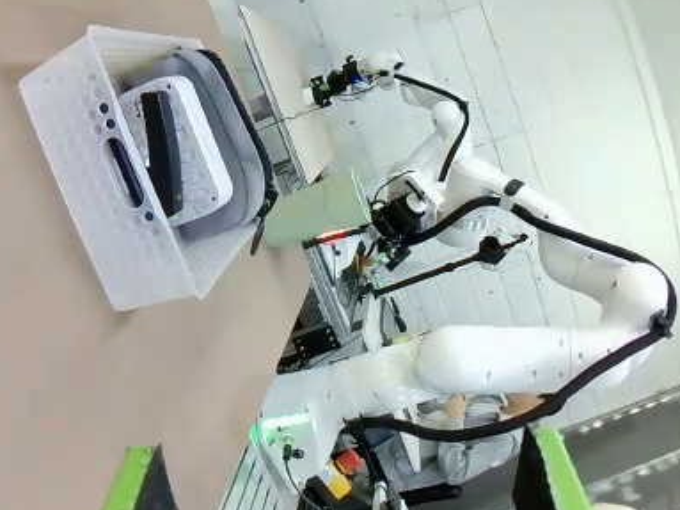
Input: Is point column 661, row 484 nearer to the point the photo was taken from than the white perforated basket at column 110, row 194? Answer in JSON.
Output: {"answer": false}
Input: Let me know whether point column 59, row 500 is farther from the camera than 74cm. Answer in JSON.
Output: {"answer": false}
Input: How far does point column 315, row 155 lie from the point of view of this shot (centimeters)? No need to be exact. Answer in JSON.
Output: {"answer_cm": 239}
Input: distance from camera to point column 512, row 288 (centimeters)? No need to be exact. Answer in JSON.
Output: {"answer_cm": 379}
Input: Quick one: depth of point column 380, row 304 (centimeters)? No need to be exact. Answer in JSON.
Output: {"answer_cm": 275}
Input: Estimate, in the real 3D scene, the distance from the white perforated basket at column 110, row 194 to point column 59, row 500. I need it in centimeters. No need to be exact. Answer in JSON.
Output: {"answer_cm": 21}
